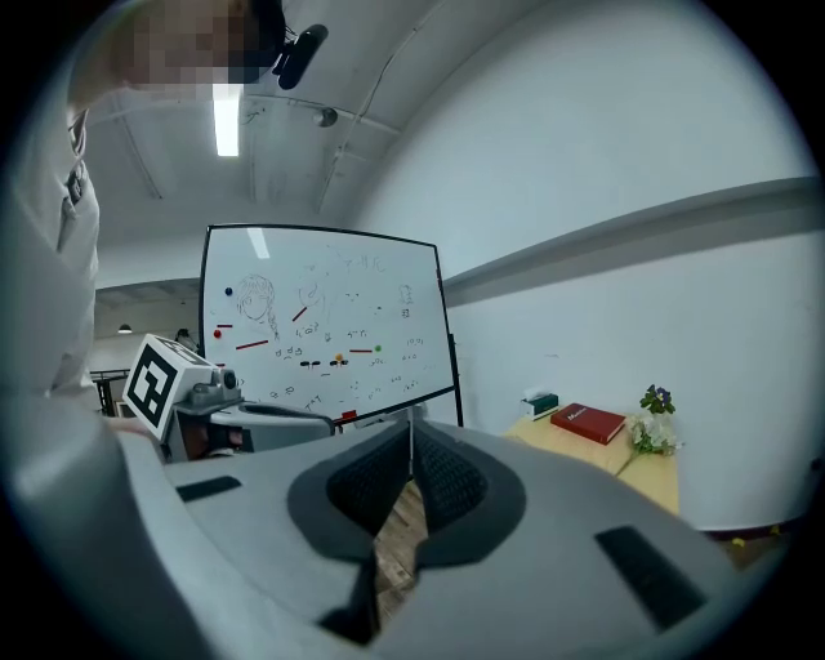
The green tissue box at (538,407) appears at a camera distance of 69 centimeters.
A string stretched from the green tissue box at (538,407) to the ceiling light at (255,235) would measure 139 centimeters.
